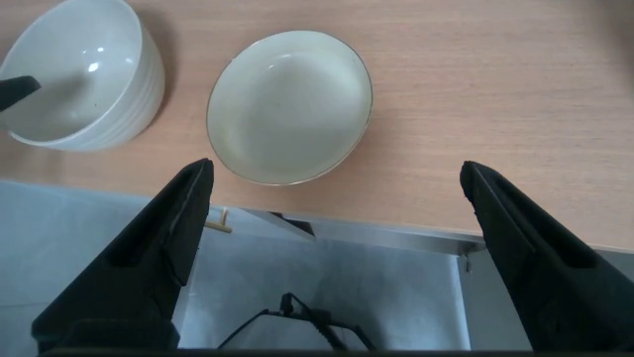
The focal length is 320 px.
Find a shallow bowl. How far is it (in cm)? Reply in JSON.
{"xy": [288, 107], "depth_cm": 29.1}
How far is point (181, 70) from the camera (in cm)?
33.1
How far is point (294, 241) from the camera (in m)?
1.042
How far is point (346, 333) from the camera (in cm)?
92.2
